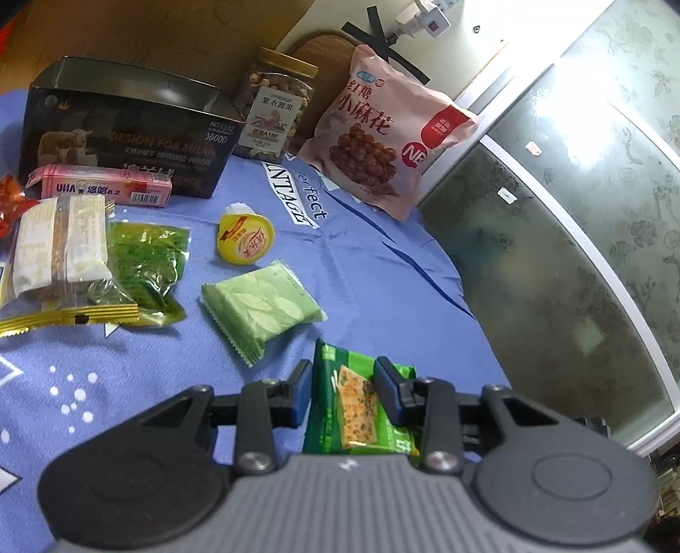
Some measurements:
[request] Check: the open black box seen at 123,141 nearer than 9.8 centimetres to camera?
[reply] no
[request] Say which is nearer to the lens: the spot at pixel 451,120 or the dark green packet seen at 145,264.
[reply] the dark green packet seen at 145,264
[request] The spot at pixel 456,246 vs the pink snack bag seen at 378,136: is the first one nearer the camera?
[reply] no
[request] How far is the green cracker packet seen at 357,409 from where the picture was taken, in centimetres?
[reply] 13.6 centimetres
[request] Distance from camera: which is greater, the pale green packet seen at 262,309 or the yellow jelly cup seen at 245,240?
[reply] the yellow jelly cup
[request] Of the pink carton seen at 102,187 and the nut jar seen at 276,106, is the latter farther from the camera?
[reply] yes
